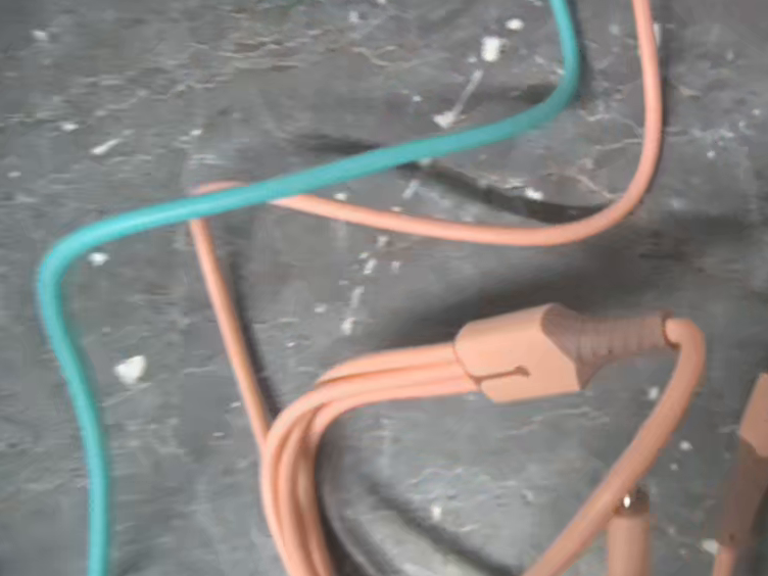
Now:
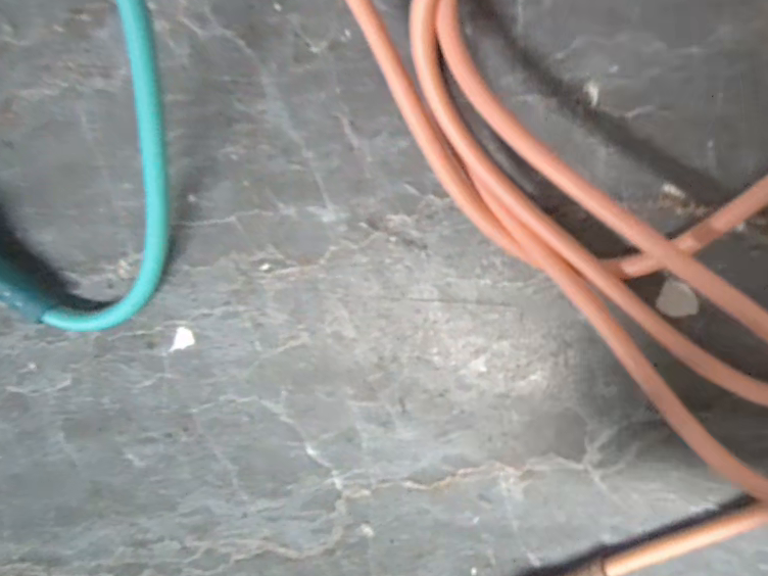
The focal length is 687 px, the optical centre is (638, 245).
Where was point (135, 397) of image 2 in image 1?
out of view
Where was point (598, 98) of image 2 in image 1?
[440, 516]
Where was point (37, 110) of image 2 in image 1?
[34, 500]
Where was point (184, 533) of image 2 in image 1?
out of view
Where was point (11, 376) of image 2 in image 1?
out of view
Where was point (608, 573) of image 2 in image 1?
out of view
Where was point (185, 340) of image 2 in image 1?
out of view
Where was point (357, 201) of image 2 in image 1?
out of view
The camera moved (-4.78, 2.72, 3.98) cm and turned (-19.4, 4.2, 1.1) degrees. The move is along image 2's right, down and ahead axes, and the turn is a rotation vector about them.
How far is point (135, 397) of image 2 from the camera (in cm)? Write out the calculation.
Match in image 1: out of view, so can't triangulate
Depth ≈ 14.0 cm
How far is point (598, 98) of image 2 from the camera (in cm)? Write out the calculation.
Match in image 1: (440, 516)
Lens distortion: small, but non-square pixels can throw off triangulation
Depth ≈ 11.8 cm
